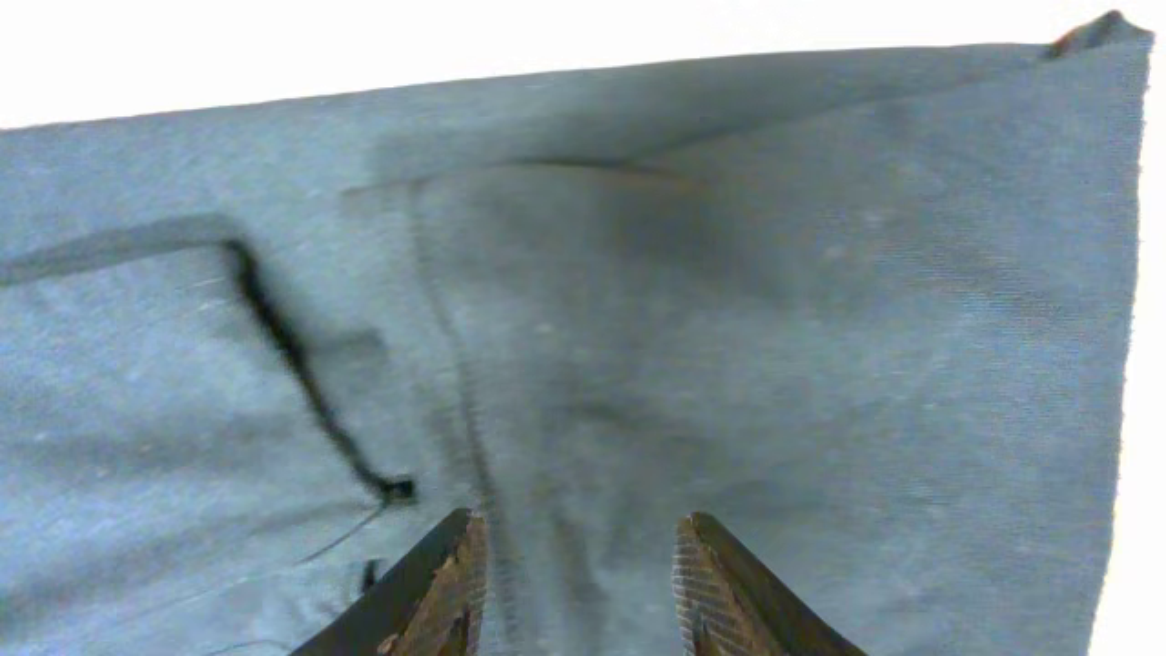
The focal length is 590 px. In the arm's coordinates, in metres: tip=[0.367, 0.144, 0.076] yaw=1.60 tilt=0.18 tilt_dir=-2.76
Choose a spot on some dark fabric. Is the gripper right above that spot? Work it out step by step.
Dark fabric: at (625, 297)
Going straight down, the gripper lands at: (596, 372)
Error right in the picture ≈ 0.008 m
Error up in the picture ≈ 0.023 m
Picture right, in the arm's axes = (cos(yaw), sin(yaw)) = (cos(1.60), sin(1.60)) = (-0.029, 1.000)
Picture up, in the arm's axes = (-sin(yaw), cos(yaw)) = (-1.000, -0.029)
Move = error right × picture right + error up × picture up = 0.008 × (-0.029, 1.000) + 0.023 × (-1.000, -0.029) = (-0.023, 0.007) m
Goal = tip + move = (0.367, 0.144) + (-0.023, 0.007) = (0.344, 0.151) m
Distance to move = √((-0.023)² + 0.007²) = 0.024 m
Lined up (within 0.02 m)? 0.024 ≥ 0.02, so no
